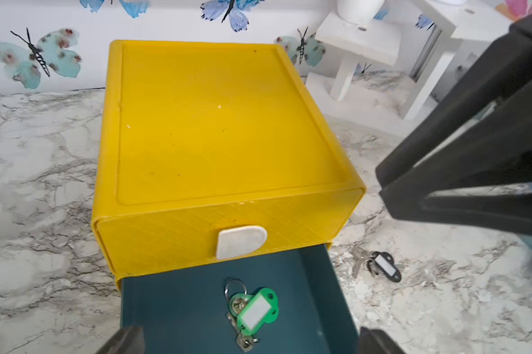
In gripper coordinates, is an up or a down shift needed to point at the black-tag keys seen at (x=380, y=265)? down
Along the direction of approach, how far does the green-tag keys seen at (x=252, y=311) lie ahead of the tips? 13.6 cm
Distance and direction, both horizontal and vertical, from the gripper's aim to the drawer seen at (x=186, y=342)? 5.5 cm to the left; 16.1 cm down
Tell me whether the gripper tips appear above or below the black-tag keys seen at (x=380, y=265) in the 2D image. below
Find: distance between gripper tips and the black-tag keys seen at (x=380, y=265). 39.8 cm
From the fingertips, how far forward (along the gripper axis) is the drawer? 11.2 cm
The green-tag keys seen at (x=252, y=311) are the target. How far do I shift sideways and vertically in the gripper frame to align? 0.4 cm to the right; 15.4 cm down
